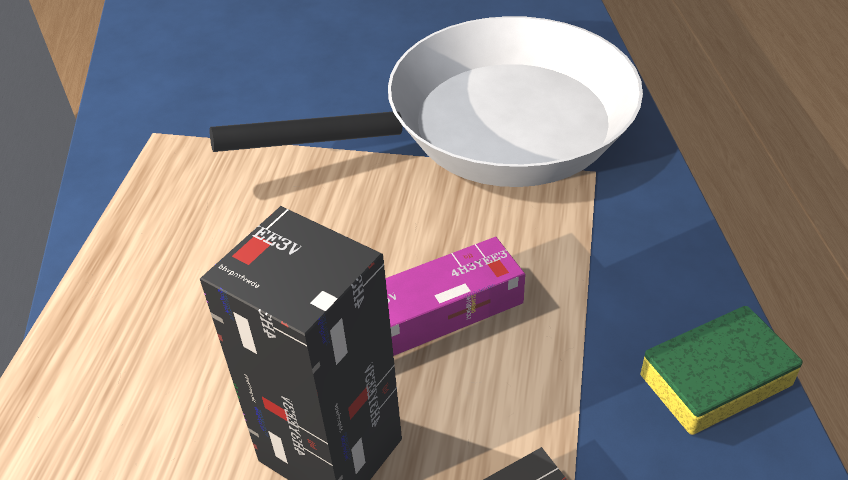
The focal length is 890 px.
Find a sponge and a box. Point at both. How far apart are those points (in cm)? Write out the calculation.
Sponge: pixel (720, 368), depth: about 62.8 cm
Box: pixel (308, 348), depth: about 46.4 cm
Gap in the image plane: about 27.1 cm
Depth gap = 62.8 - 46.4 = 16.4 cm
Straight-line distance = sqrt(gap in the image plane^2 + depth gap^2) = sqrt(27.1^2 + 16.4^2) = 31.7 cm
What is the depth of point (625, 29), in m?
2.453
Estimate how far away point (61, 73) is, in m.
2.407
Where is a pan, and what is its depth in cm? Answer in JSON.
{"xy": [488, 102], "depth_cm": 89.6}
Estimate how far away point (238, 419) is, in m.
0.647
